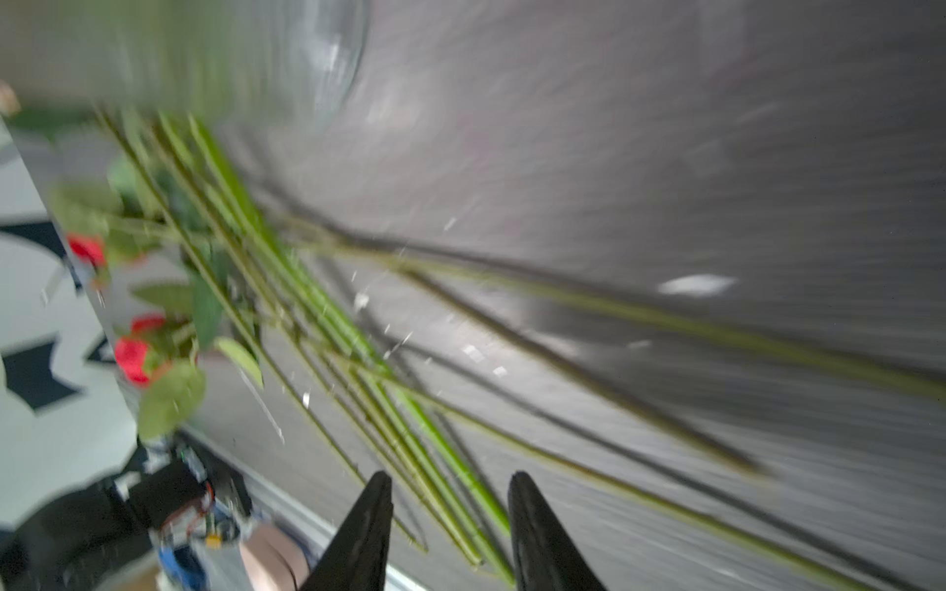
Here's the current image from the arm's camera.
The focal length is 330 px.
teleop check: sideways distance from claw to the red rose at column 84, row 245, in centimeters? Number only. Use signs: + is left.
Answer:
25.9
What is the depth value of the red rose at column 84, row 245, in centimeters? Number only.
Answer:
23.2
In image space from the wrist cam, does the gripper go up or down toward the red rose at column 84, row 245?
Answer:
up
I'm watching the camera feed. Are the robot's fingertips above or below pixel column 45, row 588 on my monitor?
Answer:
above
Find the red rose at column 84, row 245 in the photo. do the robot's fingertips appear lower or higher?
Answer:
lower
